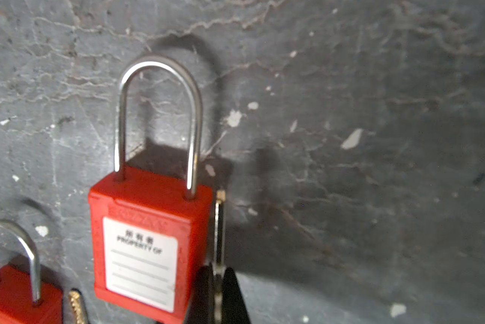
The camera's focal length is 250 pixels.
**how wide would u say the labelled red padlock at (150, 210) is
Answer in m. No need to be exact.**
0.04

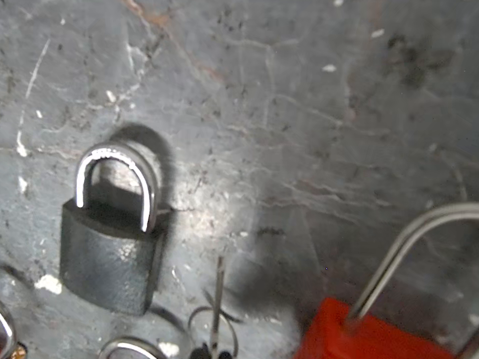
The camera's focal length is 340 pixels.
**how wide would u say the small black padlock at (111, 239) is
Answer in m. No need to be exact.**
0.03

